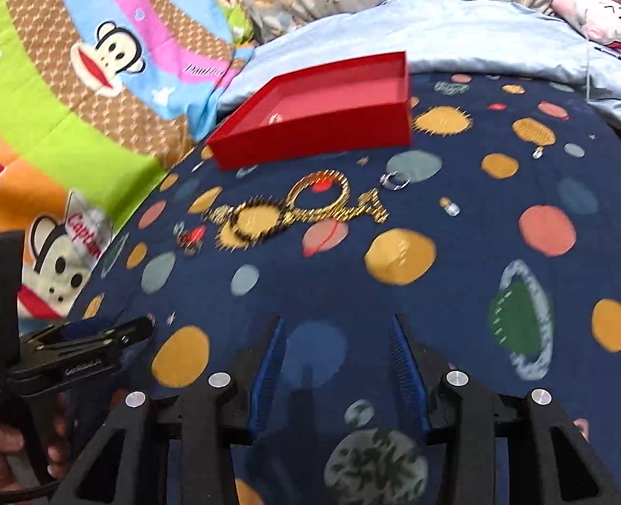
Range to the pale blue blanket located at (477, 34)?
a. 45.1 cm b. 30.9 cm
a
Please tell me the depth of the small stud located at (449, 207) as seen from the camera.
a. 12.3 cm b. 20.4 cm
b
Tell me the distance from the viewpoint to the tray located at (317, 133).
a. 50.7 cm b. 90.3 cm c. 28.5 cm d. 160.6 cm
c
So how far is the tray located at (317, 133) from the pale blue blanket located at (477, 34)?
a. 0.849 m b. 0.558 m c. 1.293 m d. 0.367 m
b
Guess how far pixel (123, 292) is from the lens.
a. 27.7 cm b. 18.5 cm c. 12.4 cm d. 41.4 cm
a
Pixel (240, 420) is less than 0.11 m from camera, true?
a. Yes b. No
a
